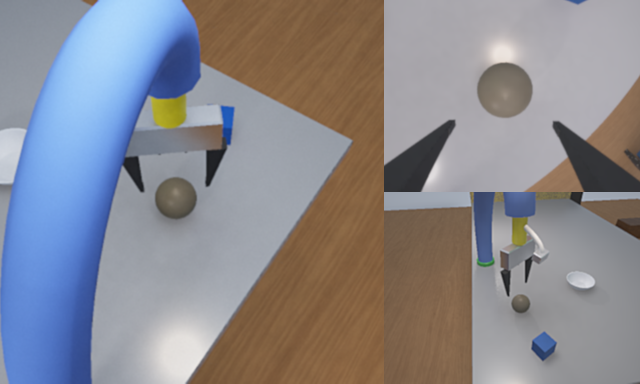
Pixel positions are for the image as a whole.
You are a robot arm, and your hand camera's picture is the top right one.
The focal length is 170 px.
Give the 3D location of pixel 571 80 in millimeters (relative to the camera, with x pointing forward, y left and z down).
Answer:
(236, -88, -22)

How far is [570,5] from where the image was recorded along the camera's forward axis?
205 mm

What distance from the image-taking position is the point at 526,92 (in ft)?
0.580

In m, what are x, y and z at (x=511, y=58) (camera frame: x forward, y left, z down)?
(0.223, 0.000, -0.051)

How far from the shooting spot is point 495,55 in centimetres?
22.0

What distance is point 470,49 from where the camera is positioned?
216 mm

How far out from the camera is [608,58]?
0.230 m

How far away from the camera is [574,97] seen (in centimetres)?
24.5

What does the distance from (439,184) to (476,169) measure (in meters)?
0.095

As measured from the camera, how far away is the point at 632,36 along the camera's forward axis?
0.221 meters

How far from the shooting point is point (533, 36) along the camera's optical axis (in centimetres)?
21.6
